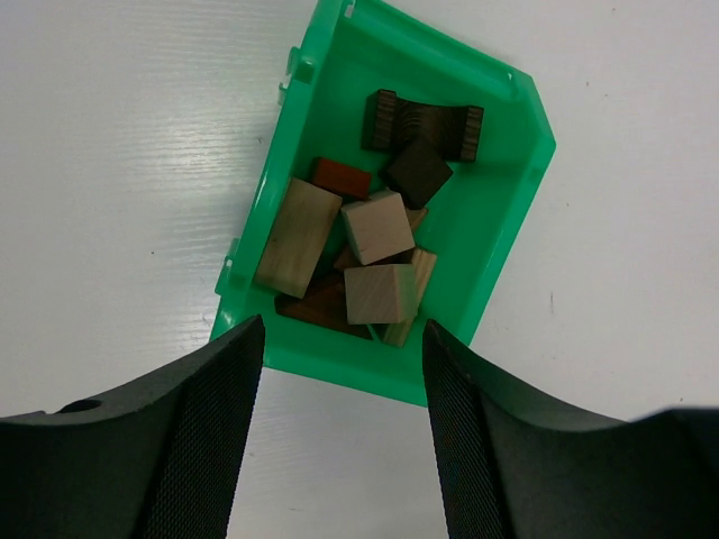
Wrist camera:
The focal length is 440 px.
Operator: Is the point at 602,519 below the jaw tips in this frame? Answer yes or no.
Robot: Yes
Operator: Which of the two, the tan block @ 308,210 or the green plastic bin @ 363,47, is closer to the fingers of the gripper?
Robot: The tan block
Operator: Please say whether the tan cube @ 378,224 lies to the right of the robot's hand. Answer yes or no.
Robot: Yes
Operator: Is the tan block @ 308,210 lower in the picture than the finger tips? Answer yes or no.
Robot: No
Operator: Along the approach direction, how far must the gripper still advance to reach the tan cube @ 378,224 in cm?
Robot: 8.0 centimetres
